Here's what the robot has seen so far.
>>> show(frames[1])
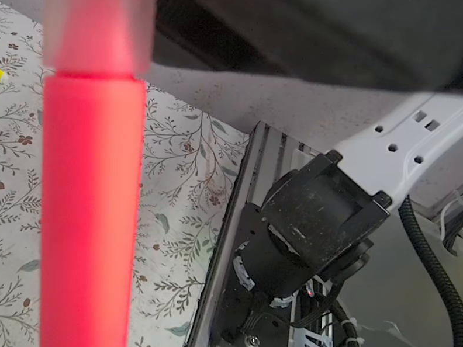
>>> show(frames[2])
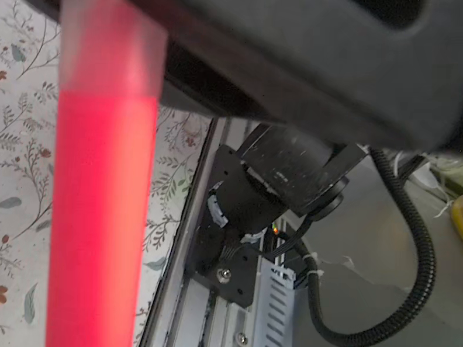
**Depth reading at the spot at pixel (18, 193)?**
0.329m

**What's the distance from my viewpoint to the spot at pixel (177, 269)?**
0.394m

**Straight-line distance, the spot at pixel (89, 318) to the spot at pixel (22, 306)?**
0.269m

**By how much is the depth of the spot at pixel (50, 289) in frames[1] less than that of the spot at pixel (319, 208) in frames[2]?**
0.338m

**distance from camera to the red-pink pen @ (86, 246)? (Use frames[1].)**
0.056m

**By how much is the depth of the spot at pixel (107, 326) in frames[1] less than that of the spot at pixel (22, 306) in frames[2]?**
0.216m

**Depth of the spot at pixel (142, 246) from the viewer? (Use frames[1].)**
0.422m

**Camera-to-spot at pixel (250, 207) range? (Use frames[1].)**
0.547m

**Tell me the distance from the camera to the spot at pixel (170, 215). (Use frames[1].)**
0.474m

